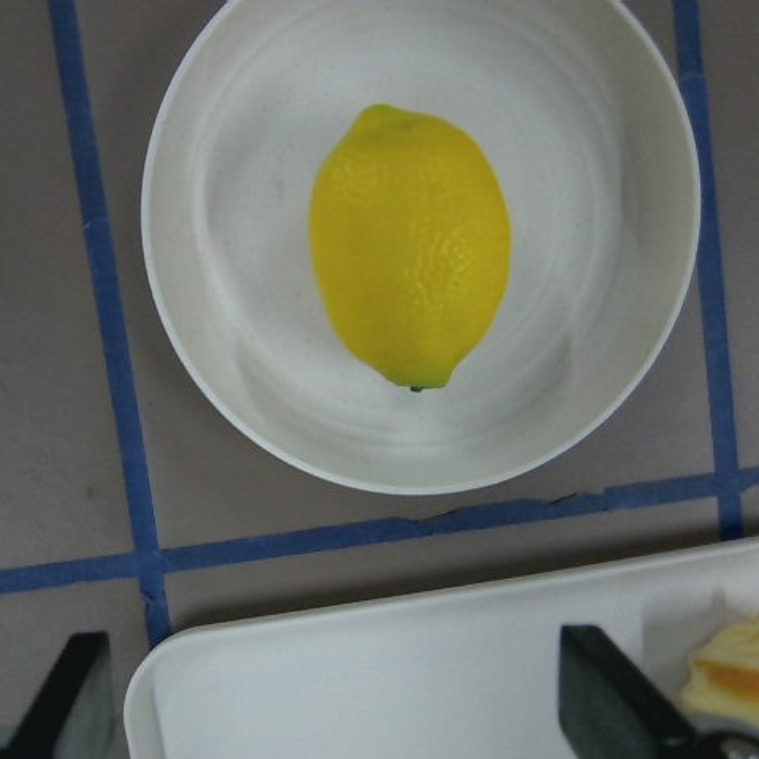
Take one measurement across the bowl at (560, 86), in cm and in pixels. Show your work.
True size: about 19.5 cm
Edge pixels: (144, 247), (696, 247)
Apparent size = 696 - 144 = 552 px
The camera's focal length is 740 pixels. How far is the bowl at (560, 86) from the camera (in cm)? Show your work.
Distance from the camera = focal length * true size / apparent size = 740 * 19.5 / 552 = 26.1 cm
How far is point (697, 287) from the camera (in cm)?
29.0
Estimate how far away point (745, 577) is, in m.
0.299
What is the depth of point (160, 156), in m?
0.256
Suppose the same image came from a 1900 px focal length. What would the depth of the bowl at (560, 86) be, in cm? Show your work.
Distance from the camera = focal length * true size / apparent size = 1900 * 19.5 / 552 = 67.1 cm
